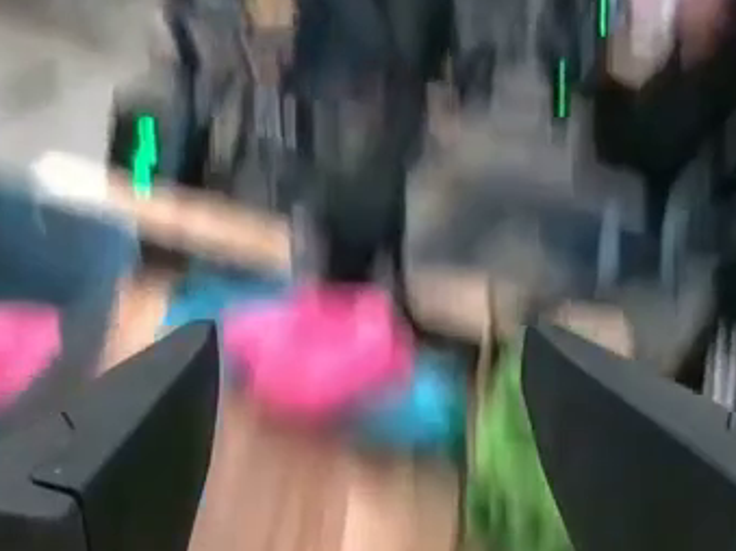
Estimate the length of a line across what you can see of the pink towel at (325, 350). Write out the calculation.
Actual size: about 14.8 cm
Opposite edges: (245, 379), (400, 324)
Apparent size = sqrt((400 - 245)^2 + (379 - 324)^2) = 164 px
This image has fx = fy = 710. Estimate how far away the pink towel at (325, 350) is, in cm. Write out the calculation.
Depth = focal length * actual size / apparent size = 710 * 14.8 / 164 = 64.1 cm
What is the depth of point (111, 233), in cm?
59.7
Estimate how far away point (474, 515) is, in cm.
54.1
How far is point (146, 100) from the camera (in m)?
2.255
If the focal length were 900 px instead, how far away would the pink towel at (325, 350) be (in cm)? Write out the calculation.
Depth = focal length * actual size / apparent size = 900 * 14.8 / 164 = 81.2 cm
